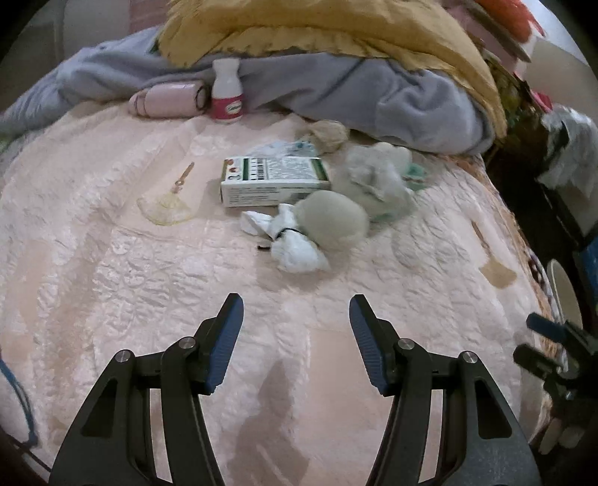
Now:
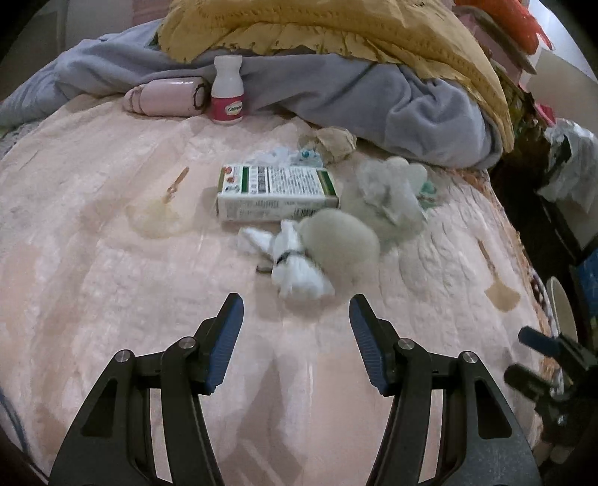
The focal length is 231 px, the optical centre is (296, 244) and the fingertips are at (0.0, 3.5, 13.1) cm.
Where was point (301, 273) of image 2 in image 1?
[297, 248]
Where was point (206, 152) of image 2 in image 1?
[209, 148]
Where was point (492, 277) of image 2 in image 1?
[486, 255]
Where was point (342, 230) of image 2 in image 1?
[335, 209]
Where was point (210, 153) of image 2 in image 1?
[213, 149]
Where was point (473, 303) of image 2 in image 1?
[467, 278]
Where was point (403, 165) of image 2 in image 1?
[388, 149]
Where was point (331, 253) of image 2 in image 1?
[325, 230]
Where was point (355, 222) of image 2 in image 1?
[346, 202]
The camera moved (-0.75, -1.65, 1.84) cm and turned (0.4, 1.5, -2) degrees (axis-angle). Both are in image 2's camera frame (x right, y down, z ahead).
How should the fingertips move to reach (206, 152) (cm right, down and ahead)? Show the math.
In image 1: (209, 148)
Lens distortion: too large to triangulate
Depth by eye ≈ 24.8 cm
Right of the camera ≈ -10.8 cm
Down from the camera ≈ -11.0 cm
From the fingertips = (right, down, depth) - fingertips = (-10.8, -11.0, 24.8) - (0.0, 3.5, 13.1) = (-10.8, -14.5, 11.7) cm
Between the fingers? no
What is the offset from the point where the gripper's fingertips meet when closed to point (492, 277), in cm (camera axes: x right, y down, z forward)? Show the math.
In image 1: (486, 255)
Lens distortion: too large to triangulate
Depth by eye ≈ 20.5 cm
Right of the camera ≈ 24.1 cm
Down from the camera ≈ 4.1 cm
From the fingertips = (right, down, depth) - fingertips = (24.1, 4.1, 20.5) - (0.0, 3.5, 13.1) = (24.1, 0.6, 7.4) cm
Between the fingers? no
